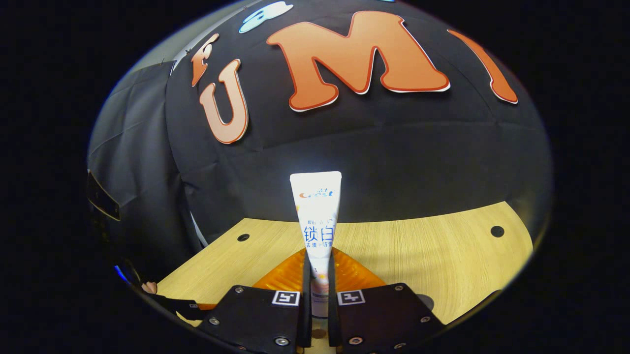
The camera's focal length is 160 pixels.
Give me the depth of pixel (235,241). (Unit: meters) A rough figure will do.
0.51 m
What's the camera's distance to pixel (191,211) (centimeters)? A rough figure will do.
68 cm
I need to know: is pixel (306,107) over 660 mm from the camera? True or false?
false
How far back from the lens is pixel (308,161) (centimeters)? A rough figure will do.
41 cm
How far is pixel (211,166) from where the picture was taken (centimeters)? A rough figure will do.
58 cm
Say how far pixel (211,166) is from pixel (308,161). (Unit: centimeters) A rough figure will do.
46 cm
